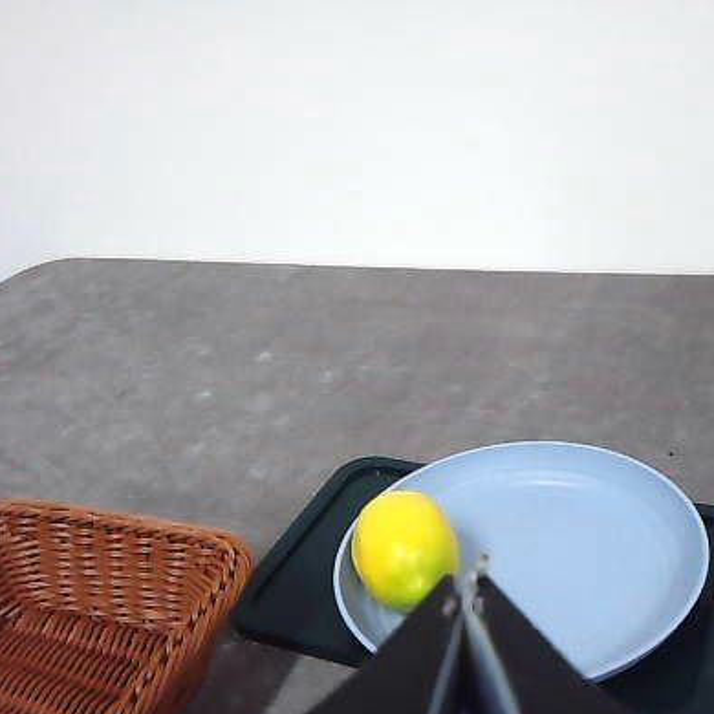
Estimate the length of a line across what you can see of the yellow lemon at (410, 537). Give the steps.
Physical span ≈ 5.5 cm
Opposite edges: (361, 581), (441, 511)
Span in pixels = √((441 − 361)² + (581 − 511)²) = 106 px
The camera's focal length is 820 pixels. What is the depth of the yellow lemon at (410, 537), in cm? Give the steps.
Distance = focal length × physical span ÷ span in pixels = 820 × 5.5 ÷ 106 = 42.5 cm
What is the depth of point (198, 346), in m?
0.769
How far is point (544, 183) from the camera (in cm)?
77.0
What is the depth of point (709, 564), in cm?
45.1
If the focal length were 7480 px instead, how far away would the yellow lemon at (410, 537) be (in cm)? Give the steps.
Distance = focal length × physical span ÷ span in pixels = 7480 × 5.5 ÷ 106 = 388.1 cm
